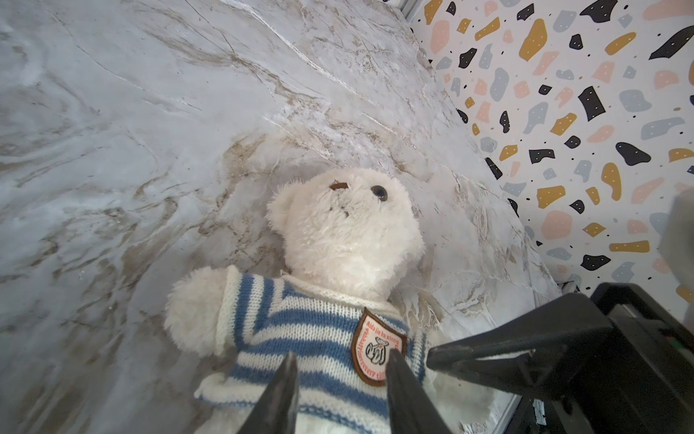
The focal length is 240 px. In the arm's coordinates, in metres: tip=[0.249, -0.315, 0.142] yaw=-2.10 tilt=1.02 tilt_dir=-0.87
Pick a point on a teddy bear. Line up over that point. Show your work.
Teddy bear: pixel (321, 312)
Going straight down, the gripper lands at: (262, 365)
Error right in the image ≈ 0.013 m
Error up in the image ≈ 0.027 m
Image right, in the arm's axes = (cos(yaw), sin(yaw)) = (cos(-2.10), sin(-2.10)) = (-0.505, -0.863)
Image up, in the arm's axes = (-sin(yaw), cos(yaw)) = (0.863, -0.505)
Move = error right * image right + error up * image up = 0.013 * (-0.505, -0.863) + 0.027 * (0.863, -0.505) = (0.017, -0.025) m
Goal = tip + move = (0.249, -0.315) + (0.017, -0.025) = (0.266, -0.340) m
Length of the move = sqrt(0.017^2 + (-0.025)^2) = 0.030 m
Lined up to begin with (within 0.02 m)? 0.030 >= 0.02, so no
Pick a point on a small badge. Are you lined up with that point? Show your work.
Small badge: pixel (374, 339)
Going straight down, the gripper lands at: (262, 365)
Error right in the image ≈ 0.042 m
Error up in the image ≈ 0.014 m
Image right, in the arm's axes = (cos(yaw), sin(yaw)) = (cos(-2.10), sin(-2.10)) = (-0.505, -0.863)
Image up, in the arm's axes = (-sin(yaw), cos(yaw)) = (0.863, -0.505)
Move = error right * image right + error up * image up = 0.042 * (-0.505, -0.863) + 0.014 * (0.863, -0.505) = (-0.009, -0.043) m
Goal = tip + move = (0.249, -0.315) + (-0.009, -0.043) = (0.240, -0.358) m
Length of the move = sqrt((-0.009)^2 + (-0.043)^2) = 0.044 m
Lined up (within 0.02 m)? 0.044 >= 0.02, so no
